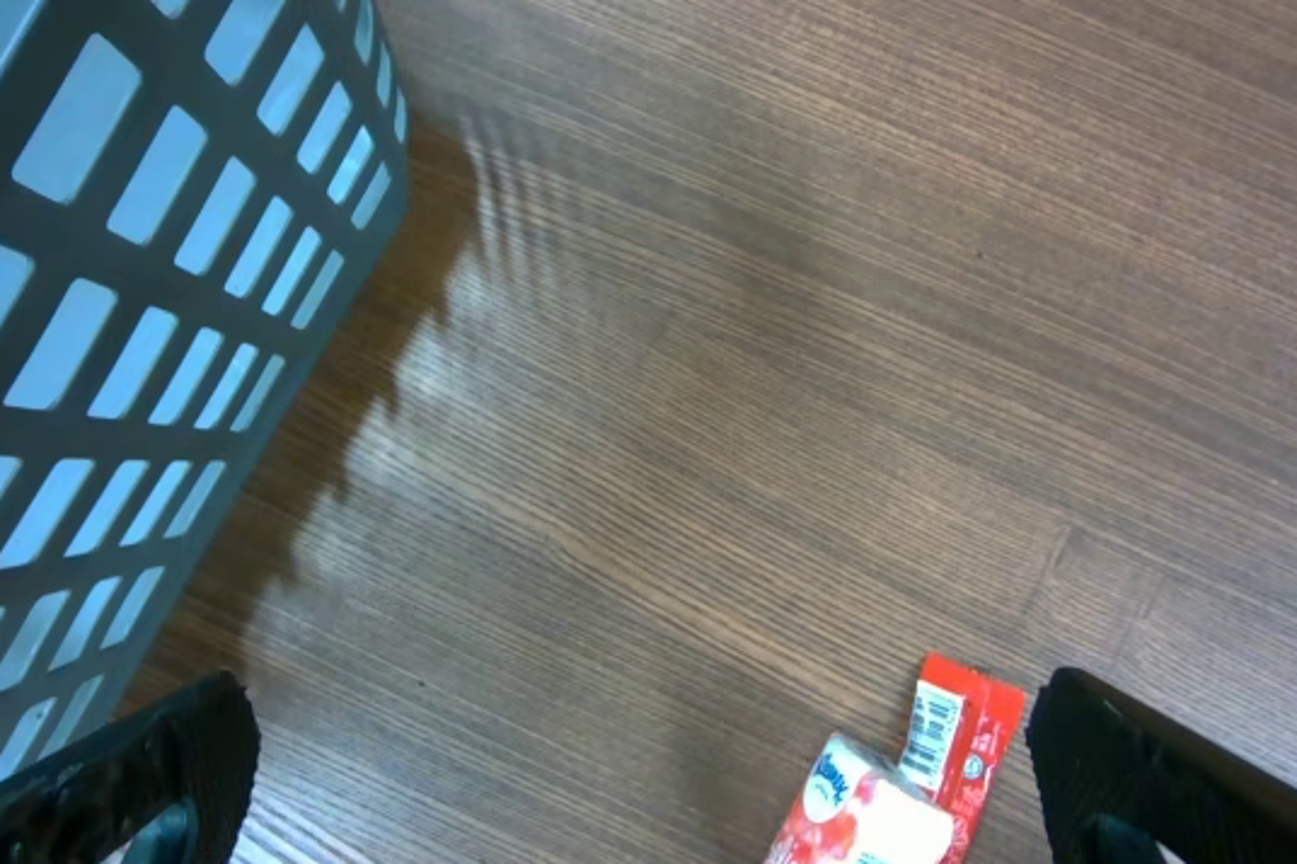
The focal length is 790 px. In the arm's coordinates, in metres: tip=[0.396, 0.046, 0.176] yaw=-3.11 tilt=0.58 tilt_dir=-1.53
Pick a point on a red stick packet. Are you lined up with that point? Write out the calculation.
Red stick packet: pixel (966, 717)
Where the gripper would land: (649, 598)
Error right in the picture ≈ 0.110 m
Error up in the picture ≈ -0.039 m
Picture right, in the arm's axes = (cos(yaw), sin(yaw)) = (cos(-3.11), sin(-3.11)) = (-1.000, -0.032)
Picture up, in the arm's axes = (-sin(yaw), cos(yaw)) = (0.032, -1.000)
Move = error right * picture right + error up * picture up = 0.110 * (-1.000, -0.032) + (-0.039) * (0.032, -1.000) = (-0.111, 0.035) m
Goal = tip + move = (0.396, 0.046) + (-0.111, 0.035) = (0.285, 0.081) m
Distance to move = sqrt((-0.111)^2 + 0.035^2) = 0.116 m
Lined up (within 0.02 m)? 0.116 >= 0.02, so no
